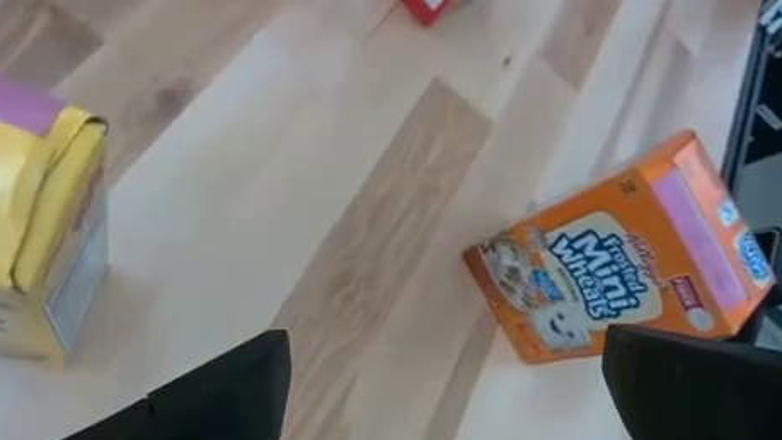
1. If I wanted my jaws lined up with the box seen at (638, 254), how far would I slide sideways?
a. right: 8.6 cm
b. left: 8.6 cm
a
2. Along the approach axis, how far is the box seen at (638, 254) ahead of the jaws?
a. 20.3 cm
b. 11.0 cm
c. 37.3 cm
b
